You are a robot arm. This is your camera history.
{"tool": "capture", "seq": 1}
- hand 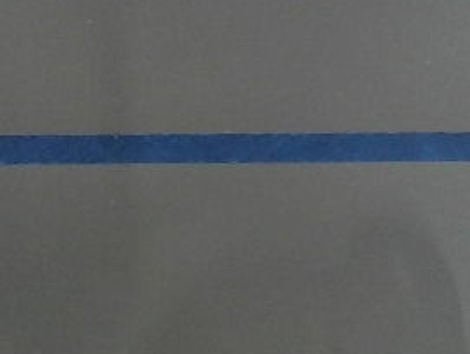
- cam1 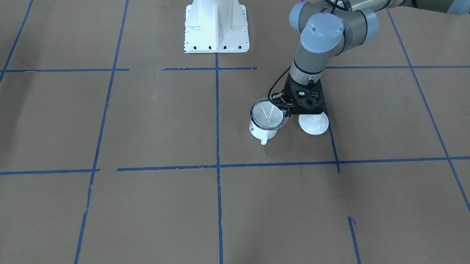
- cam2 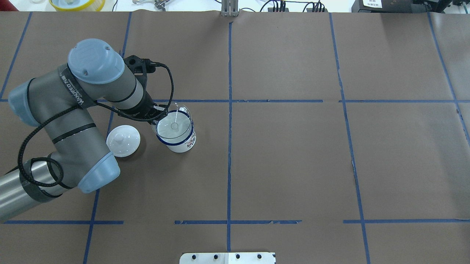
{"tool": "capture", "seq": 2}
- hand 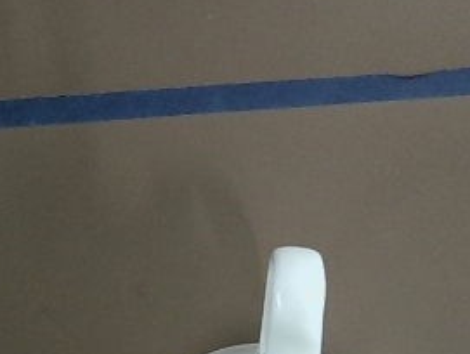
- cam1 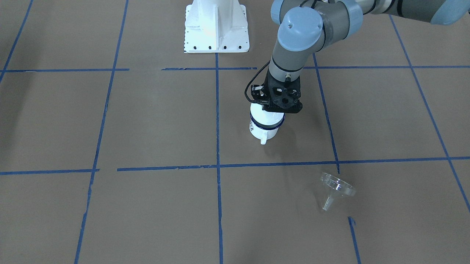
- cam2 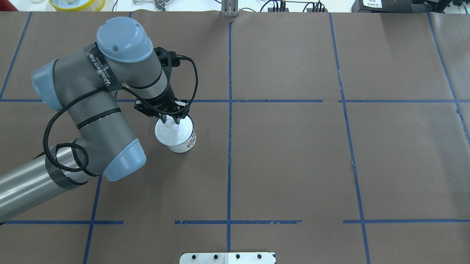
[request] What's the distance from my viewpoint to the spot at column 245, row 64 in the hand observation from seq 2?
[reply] The range from the camera to the spot at column 245, row 64 in the hand observation from seq 2 is 28.7 centimetres.
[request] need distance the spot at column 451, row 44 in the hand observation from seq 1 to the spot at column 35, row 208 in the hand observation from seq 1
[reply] A straight line from the spot at column 451, row 44 in the hand observation from seq 1 to the spot at column 35, row 208 in the hand observation from seq 1 would be 14.8 centimetres long.
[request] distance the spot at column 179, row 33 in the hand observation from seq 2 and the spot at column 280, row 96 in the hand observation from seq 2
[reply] A string stretched from the spot at column 179, row 33 in the hand observation from seq 2 to the spot at column 280, row 96 in the hand observation from seq 2 would measure 4.1 centimetres.
